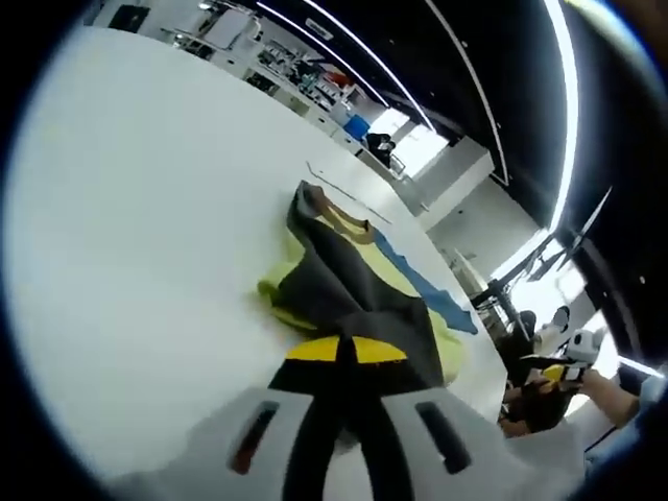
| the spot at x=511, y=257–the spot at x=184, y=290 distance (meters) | 5.3 |
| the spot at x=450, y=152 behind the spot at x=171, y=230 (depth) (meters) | 4.0 |
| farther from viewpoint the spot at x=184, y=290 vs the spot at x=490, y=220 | spot at x=490, y=220 |
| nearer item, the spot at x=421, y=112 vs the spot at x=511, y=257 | spot at x=511, y=257 |
